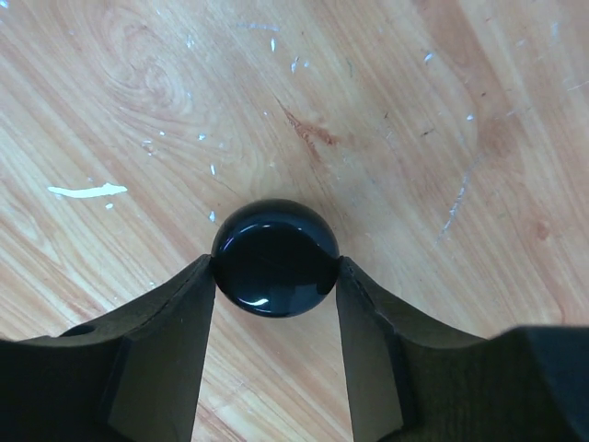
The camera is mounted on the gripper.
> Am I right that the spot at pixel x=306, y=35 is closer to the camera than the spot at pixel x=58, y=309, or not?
Yes
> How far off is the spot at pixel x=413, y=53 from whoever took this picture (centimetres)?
13.5 cm
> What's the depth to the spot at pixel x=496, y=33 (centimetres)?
13.2 cm
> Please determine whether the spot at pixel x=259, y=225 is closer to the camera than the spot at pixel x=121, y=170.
Yes
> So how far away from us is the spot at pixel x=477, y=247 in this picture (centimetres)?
16.3 cm
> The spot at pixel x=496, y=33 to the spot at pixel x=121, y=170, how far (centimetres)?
15.8 cm
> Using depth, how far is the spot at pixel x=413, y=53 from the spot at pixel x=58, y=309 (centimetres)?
20.0 cm
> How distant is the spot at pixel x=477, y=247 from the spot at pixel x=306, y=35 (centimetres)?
11.7 cm
